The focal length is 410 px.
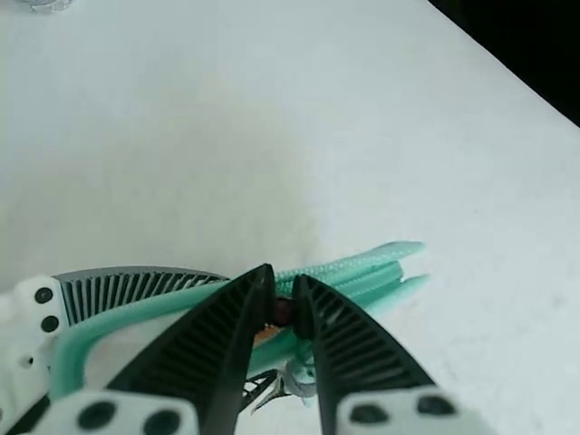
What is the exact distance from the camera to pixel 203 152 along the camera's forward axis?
0.32 metres

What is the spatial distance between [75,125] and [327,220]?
0.21m

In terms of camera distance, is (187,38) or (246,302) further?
(187,38)

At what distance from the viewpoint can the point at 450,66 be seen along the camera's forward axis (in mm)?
354

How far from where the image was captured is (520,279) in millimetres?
338

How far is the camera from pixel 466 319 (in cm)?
33.1

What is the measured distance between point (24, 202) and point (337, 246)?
0.24 m

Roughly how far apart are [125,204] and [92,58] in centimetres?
12.1

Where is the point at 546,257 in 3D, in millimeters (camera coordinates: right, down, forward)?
(205, 33, 342)

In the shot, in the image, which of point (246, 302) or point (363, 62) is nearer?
point (246, 302)

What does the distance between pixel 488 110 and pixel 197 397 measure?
0.35 metres

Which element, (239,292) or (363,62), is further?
(363,62)

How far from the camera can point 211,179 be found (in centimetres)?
32.2

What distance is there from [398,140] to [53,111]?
0.28m

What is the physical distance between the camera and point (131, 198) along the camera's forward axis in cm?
31.5

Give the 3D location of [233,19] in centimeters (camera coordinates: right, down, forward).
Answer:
(-5.5, -16.5, 34.1)

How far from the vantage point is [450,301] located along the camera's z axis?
0.33m

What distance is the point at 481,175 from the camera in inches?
13.59

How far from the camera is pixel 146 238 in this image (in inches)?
12.31

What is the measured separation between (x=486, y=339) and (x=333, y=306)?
269 mm

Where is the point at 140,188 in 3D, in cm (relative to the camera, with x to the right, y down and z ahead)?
(-12.3, -2.3, 31.7)
